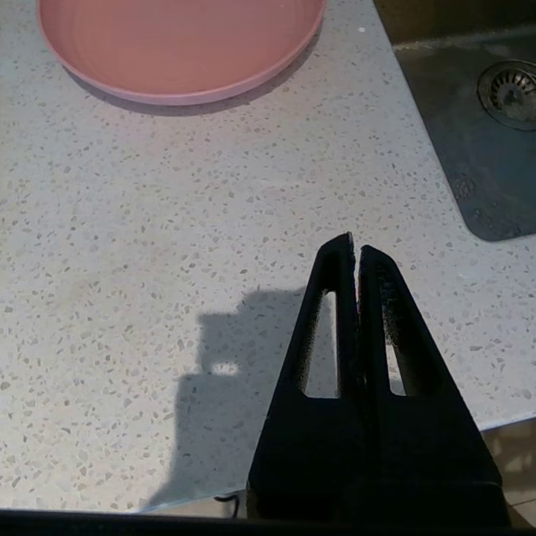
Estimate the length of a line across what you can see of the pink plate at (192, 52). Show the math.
True size: about 15.9 cm
Edges: (53, 52), (300, 52)
Apparent size = 300 - 53 = 247 px
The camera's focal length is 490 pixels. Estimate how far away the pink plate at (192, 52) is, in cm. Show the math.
Depth = focal length * true size / apparent size = 490 * 15.9 / 247 = 31.5 cm
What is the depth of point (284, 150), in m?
0.313
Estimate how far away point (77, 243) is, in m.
0.284
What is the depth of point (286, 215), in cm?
29.4
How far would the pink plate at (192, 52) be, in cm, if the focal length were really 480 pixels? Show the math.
Depth = focal length * true size / apparent size = 480 * 15.9 / 247 = 30.9 cm
